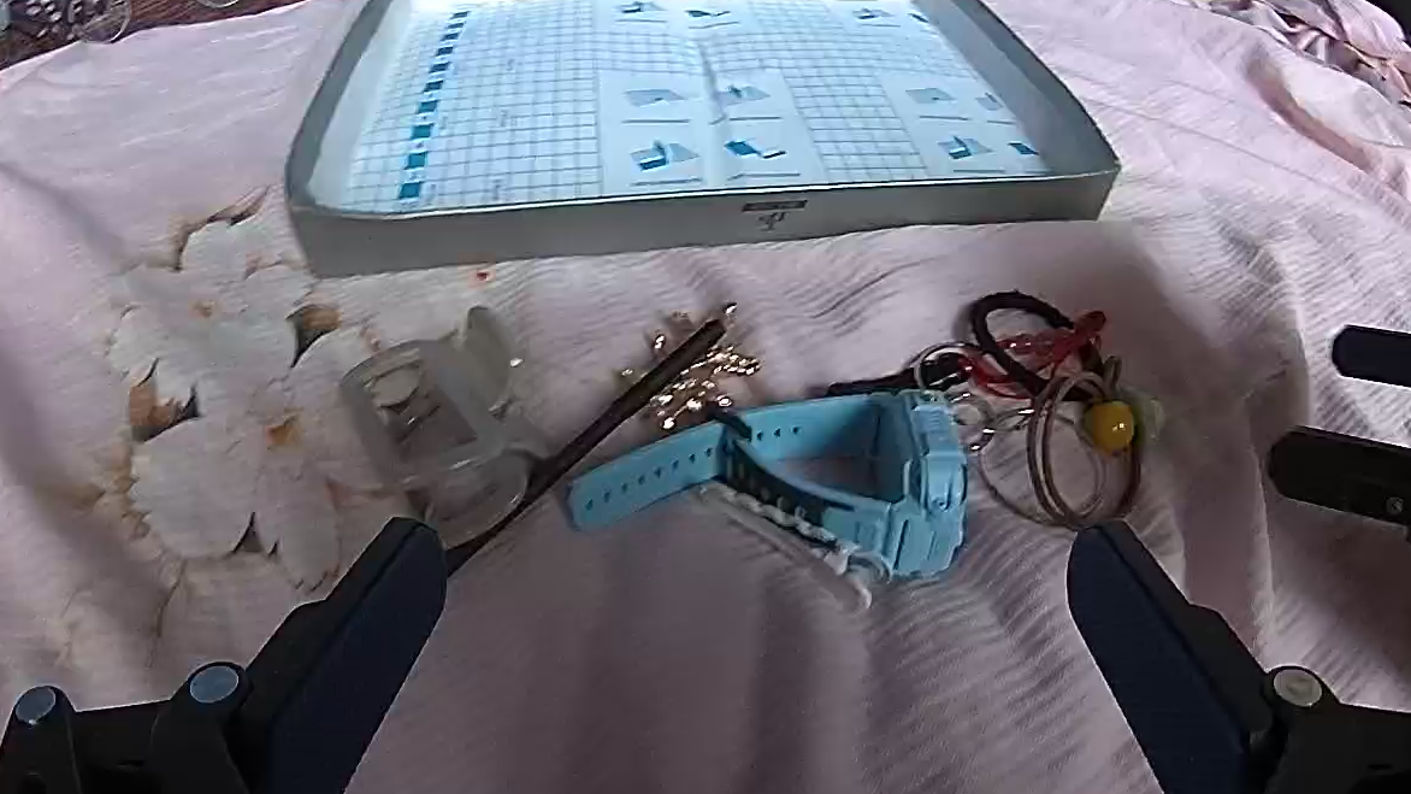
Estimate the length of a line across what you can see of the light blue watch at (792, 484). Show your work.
Real span ≈ 10.4 cm
Endpoints: (571, 484), (966, 484)
Apparent span = 966 − 571 = 395 px
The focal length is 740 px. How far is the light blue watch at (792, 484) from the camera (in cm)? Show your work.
Depth = focal length × real span / apparent span = 740 × 10.4 / 395 = 19.5 cm
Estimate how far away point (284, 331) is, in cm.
22.6
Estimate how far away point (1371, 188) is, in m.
0.342
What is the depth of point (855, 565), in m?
0.187
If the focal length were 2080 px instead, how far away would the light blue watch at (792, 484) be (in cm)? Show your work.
Depth = focal length × real span / apparent span = 2080 × 10.4 / 395 = 54.8 cm
